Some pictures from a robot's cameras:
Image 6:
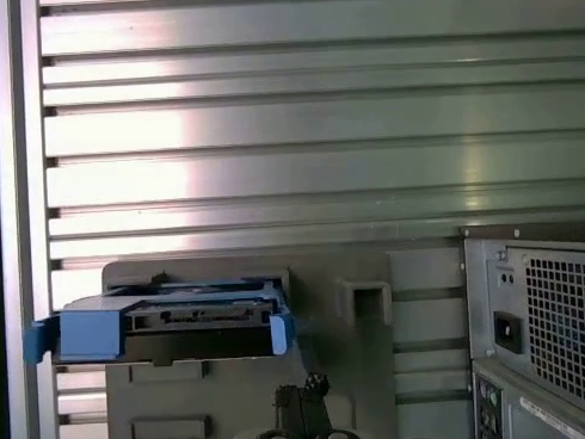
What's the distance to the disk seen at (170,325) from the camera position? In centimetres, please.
20.7

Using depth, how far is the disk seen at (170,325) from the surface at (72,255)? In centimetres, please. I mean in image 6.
19.0

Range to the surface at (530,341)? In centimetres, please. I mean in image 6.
30.4

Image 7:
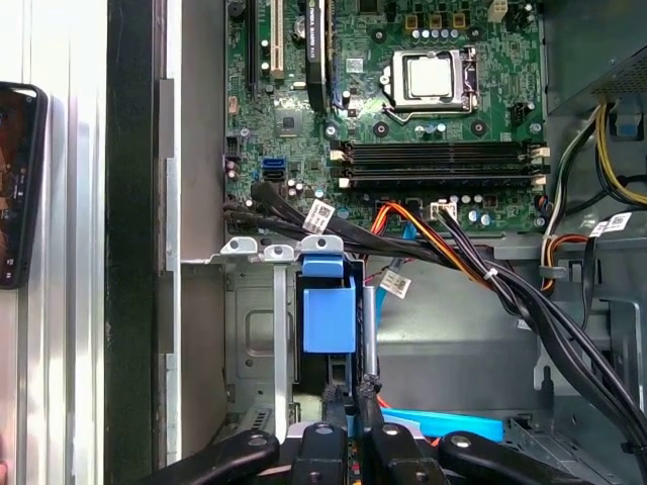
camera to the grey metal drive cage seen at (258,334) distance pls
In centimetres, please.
31.5

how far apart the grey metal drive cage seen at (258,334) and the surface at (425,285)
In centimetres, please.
13.8

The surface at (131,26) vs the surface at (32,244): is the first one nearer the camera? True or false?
True.

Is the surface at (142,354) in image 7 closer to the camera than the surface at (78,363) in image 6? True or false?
True.

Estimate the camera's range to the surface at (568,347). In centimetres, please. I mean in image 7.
20.3

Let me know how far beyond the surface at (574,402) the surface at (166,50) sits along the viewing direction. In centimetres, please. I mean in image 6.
10.4

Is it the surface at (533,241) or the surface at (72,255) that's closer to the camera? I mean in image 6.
surface at (533,241)

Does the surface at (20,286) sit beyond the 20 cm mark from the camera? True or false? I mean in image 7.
True.

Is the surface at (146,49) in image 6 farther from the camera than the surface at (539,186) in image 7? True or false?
True.

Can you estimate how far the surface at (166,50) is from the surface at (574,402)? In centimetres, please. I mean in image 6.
35.8

